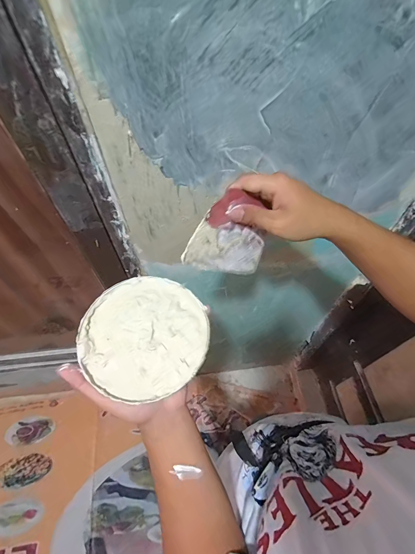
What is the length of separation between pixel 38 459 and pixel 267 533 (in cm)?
139.4

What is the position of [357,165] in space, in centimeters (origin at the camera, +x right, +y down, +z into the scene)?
(25.8, -19.2, 48.5)

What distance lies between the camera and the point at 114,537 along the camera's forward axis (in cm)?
112.4

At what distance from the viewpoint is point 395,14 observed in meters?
0.316

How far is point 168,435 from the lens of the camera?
0.330 m

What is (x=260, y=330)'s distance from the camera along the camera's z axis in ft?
3.365

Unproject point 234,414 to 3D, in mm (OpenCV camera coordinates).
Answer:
(127, 641, 1315)

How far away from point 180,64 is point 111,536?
1.544m

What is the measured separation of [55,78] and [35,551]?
1558mm

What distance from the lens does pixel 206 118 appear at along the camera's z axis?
1.299ft

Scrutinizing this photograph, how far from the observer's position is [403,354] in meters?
0.736

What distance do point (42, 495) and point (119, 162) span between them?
1372mm

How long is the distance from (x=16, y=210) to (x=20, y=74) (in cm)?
60.2

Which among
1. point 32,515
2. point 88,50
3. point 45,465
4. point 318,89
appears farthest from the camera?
point 45,465

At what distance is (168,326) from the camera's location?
34.6 cm

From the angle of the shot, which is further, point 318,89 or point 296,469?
point 318,89

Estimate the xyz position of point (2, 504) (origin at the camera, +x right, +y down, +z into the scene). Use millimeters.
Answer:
(-881, 980, 1216)

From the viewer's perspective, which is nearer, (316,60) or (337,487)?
(337,487)

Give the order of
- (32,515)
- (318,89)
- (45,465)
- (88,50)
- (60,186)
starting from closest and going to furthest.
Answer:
(88,50) < (318,89) < (60,186) < (32,515) < (45,465)

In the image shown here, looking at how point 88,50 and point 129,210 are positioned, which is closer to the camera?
point 88,50

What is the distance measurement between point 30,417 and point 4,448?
0.169 metres

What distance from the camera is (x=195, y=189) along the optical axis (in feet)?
1.623

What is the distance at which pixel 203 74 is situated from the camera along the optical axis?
0.350m
